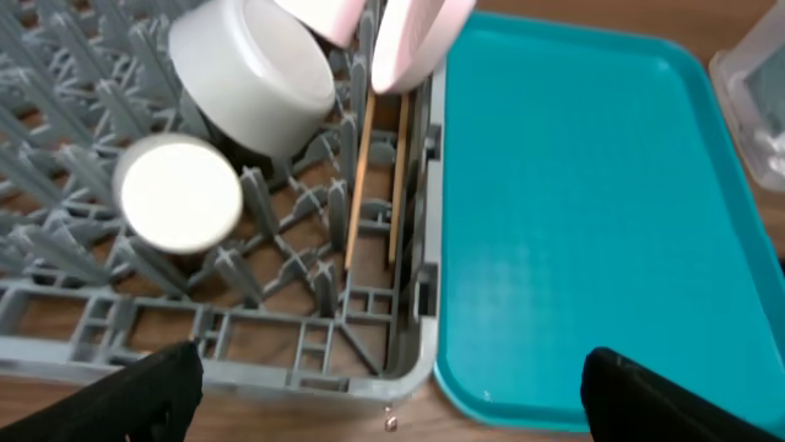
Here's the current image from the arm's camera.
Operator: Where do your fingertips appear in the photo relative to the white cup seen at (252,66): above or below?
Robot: below
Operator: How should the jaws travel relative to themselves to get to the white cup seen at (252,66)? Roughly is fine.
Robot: left by 0.08 m; up by 0.05 m; forward by 0.18 m
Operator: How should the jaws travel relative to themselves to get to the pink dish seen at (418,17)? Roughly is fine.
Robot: right by 0.02 m; up by 0.08 m; forward by 0.30 m
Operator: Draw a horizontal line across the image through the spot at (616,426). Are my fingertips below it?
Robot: no
